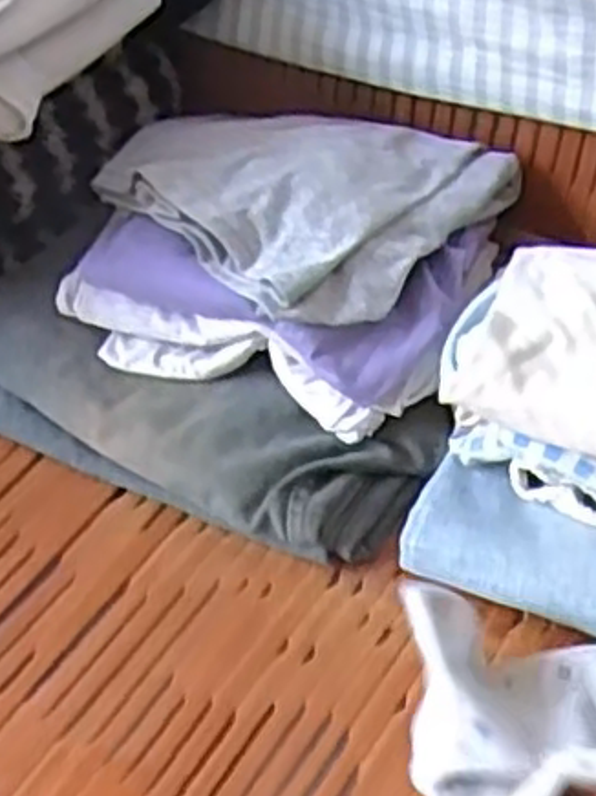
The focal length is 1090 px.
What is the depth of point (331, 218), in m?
0.619
